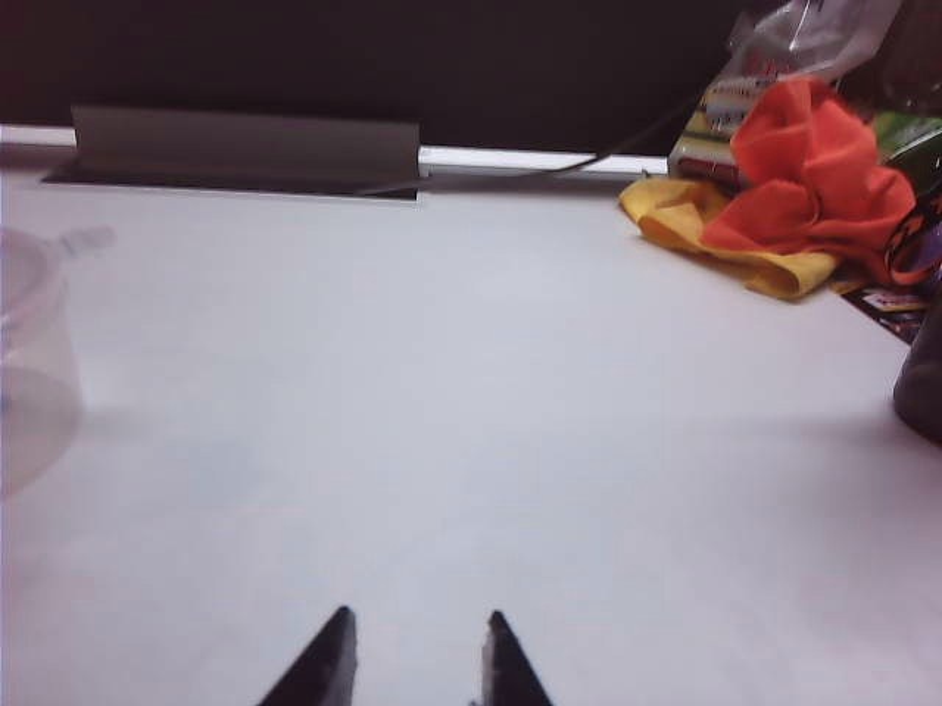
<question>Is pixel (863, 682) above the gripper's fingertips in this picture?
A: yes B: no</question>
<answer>B: no</answer>
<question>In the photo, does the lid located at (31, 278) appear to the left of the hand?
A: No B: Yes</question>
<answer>B: Yes</answer>
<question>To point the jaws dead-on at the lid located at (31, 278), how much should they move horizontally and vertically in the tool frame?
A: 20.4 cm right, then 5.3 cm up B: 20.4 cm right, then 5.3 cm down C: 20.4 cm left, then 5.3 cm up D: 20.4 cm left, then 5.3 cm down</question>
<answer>D: 20.4 cm left, then 5.3 cm down</answer>
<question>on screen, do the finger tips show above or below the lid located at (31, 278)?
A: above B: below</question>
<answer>B: below</answer>
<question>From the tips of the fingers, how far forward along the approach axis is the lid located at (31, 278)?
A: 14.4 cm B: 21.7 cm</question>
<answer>B: 21.7 cm</answer>
